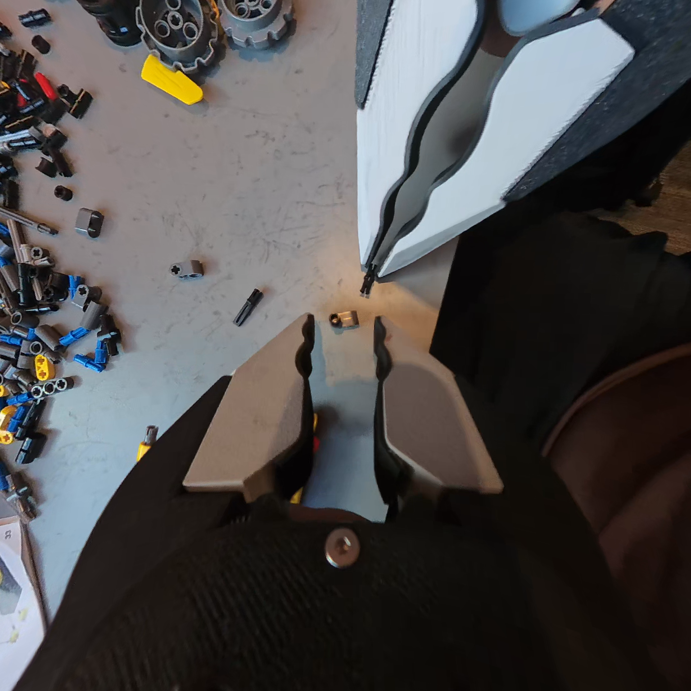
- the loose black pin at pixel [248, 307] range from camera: 16.0 centimeters
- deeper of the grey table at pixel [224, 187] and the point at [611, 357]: The point at [611, 357]
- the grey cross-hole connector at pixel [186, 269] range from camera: 15.9 centimeters
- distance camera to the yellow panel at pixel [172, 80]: 15.9 centimeters
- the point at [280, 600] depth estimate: 4.4 centimeters
